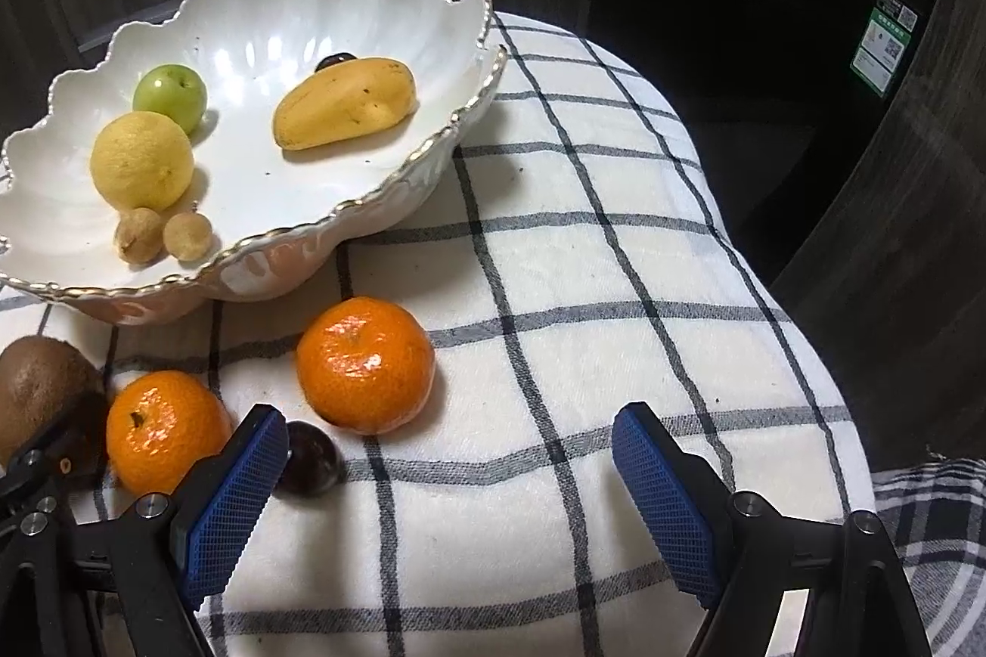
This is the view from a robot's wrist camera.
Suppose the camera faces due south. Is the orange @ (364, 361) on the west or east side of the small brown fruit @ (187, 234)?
West
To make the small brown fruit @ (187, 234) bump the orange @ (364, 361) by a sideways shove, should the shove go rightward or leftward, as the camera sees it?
Rightward
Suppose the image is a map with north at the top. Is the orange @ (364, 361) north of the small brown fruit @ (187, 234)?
No
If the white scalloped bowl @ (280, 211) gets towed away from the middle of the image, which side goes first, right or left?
Left
